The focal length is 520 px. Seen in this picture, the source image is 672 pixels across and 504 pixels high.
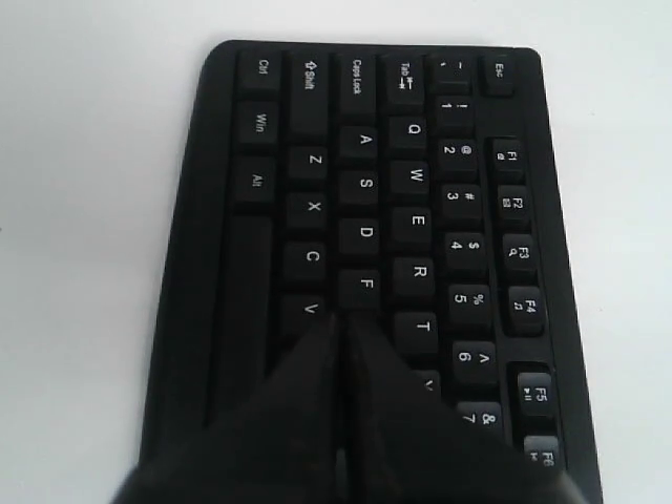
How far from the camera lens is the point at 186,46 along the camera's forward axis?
229 mm

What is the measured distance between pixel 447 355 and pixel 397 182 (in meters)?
0.064

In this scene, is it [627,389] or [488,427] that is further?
[627,389]

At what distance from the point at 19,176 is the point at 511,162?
0.190m

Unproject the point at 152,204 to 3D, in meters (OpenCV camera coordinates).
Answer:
(-0.072, -0.010, 0.204)

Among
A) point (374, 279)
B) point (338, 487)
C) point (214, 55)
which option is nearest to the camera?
point (338, 487)

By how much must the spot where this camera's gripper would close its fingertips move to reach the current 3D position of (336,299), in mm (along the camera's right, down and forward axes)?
(-1, -10, 57)

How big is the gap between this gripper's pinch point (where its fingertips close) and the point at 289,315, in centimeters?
5.7

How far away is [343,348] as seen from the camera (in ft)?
0.325

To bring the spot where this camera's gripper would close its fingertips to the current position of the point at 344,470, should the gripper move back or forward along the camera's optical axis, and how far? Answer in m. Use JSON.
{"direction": "forward", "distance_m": 0.038}

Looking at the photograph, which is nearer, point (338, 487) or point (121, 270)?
point (338, 487)

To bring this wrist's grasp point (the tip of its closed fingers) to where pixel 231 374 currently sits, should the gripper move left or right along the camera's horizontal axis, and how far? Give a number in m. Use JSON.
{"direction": "left", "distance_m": 0.035}

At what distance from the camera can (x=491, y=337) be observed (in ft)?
0.579

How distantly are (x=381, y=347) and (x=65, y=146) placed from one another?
17.2 cm

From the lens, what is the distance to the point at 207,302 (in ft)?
0.584

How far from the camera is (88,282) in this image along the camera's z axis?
193mm

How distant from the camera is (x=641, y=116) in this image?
0.236 meters

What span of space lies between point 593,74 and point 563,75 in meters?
0.015

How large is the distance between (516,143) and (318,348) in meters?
0.137

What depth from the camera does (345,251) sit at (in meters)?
0.182

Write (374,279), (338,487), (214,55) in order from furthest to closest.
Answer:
(214,55) > (374,279) > (338,487)

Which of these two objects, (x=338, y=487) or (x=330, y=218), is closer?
(x=338, y=487)

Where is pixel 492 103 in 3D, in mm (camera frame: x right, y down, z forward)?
(63, -51, 208)

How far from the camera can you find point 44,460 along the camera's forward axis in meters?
0.173

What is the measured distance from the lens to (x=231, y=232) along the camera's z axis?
185 mm

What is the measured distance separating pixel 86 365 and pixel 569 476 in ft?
0.539

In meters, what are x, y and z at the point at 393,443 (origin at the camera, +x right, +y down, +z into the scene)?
(0.007, 0.026, 0.063)
